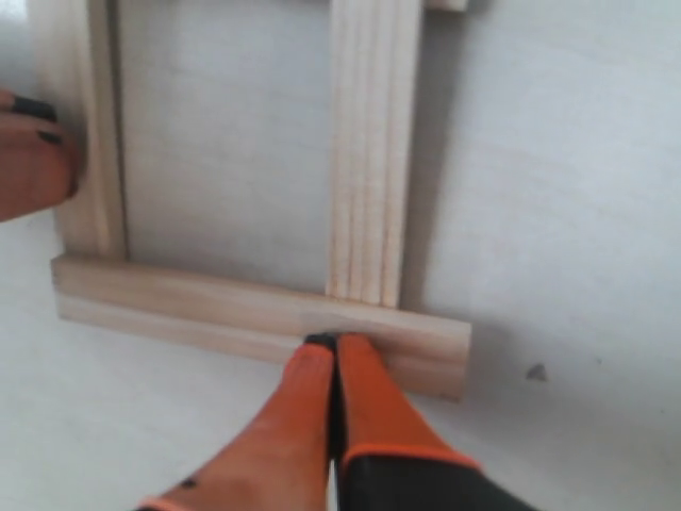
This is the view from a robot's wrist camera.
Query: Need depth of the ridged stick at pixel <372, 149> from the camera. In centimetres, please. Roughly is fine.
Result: 11 centimetres.
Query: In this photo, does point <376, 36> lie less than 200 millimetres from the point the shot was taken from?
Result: Yep.
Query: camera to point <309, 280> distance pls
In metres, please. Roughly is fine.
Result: 0.13 metres.
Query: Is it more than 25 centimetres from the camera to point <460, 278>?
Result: Nope.
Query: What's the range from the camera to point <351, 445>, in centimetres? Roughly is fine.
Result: 8 centimetres.
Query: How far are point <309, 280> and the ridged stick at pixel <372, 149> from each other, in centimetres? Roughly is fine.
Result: 4 centimetres.
